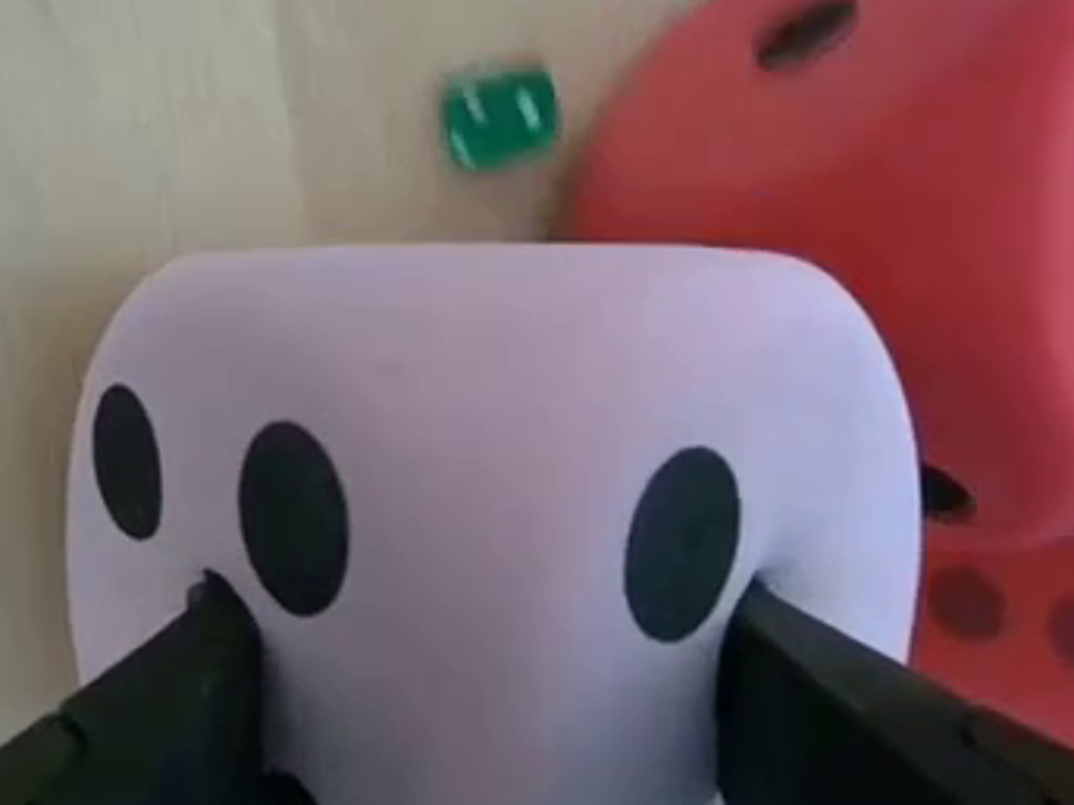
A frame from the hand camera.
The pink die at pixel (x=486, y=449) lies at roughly 8 centimeters from the camera.
